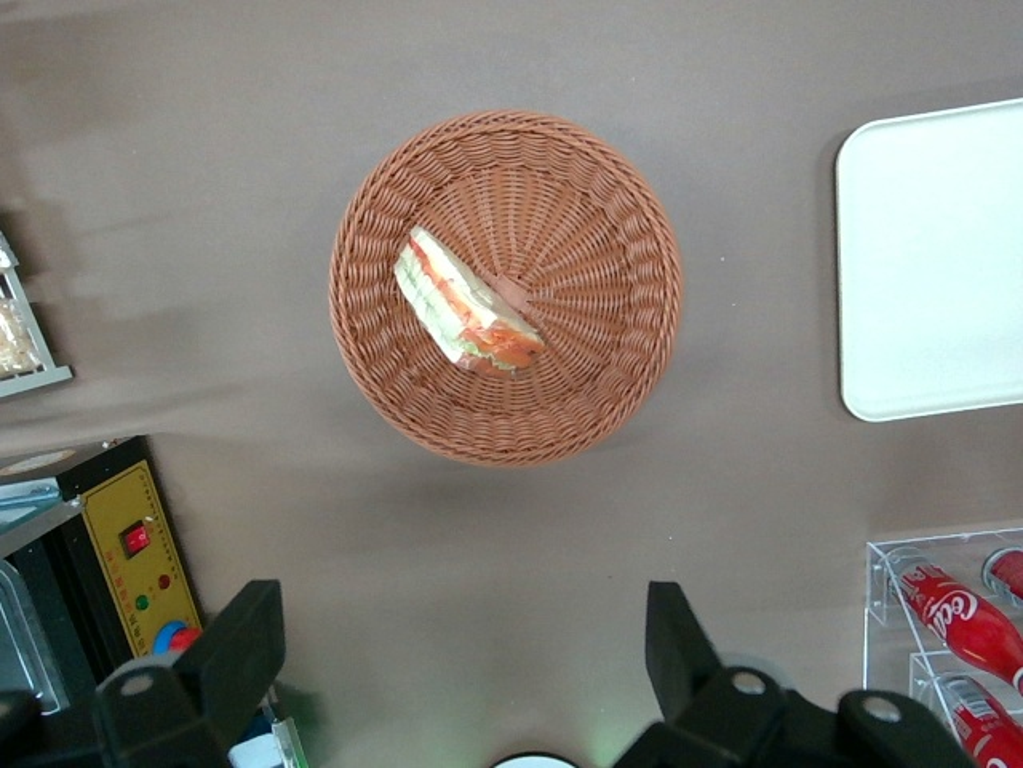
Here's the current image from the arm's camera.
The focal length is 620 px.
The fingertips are 0.425 metres off the table.
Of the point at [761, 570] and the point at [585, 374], the point at [761, 570] is lower.
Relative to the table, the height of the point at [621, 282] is 0.021 metres.
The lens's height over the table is 0.572 metres.
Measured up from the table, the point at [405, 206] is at 0.025 metres.
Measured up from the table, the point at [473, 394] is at 0.015 metres.
